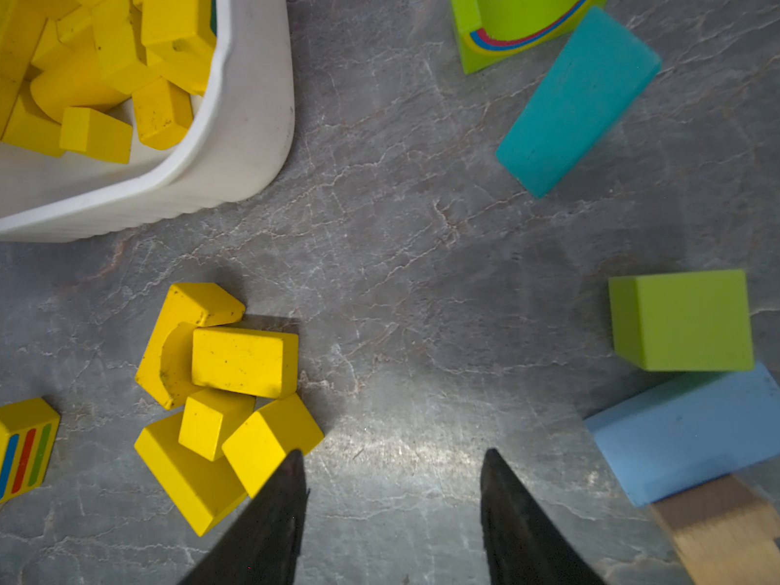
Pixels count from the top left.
Suppose a hand presses on the camera-view left side of the light blue block at x=700, y=430 and shoves it sideways; will the light blue block at x=700, y=430 go toward the gripper or away from the gripper?

away from the gripper

If the gripper shifted slightly right, as seen from its camera, would its distance to the green cube at x=683, y=320 become larger or smaller?

smaller

Splitting the image with a vertical line between the light blue block at x=700, y=430 and the teal block at x=578, y=101, is the teal block at x=578, y=101 in the left or right part?

left

